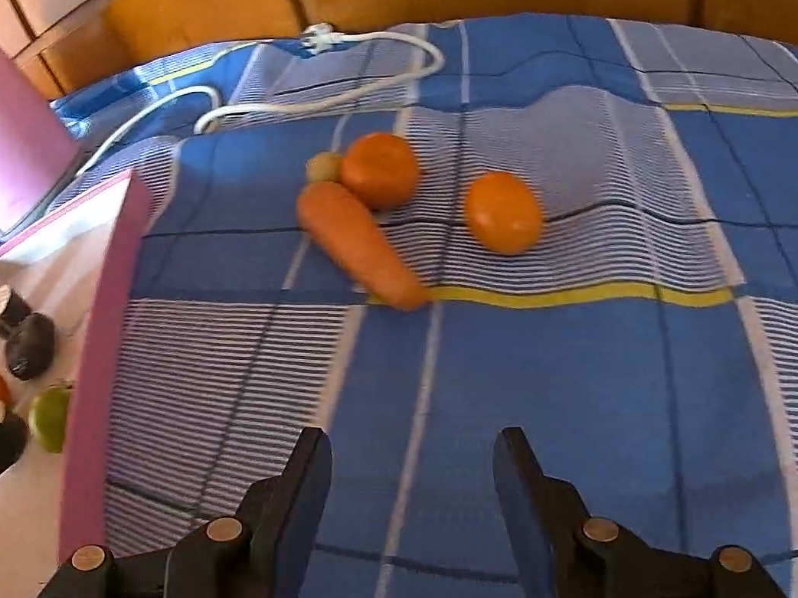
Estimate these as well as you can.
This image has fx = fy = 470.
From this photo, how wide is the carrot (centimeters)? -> 2.4 centimetres
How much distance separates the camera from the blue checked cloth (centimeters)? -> 15.2 centimetres
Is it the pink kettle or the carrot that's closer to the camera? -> The carrot
